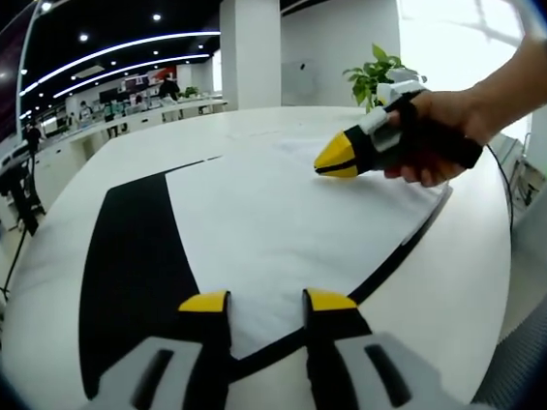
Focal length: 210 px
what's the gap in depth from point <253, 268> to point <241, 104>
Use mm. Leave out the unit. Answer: 2441
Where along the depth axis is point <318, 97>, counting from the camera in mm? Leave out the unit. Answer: 2908
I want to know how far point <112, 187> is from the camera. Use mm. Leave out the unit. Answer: 268
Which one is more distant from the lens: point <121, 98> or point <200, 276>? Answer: point <121, 98>
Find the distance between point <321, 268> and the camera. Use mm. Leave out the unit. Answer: 140
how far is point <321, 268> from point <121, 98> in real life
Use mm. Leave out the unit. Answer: 5882
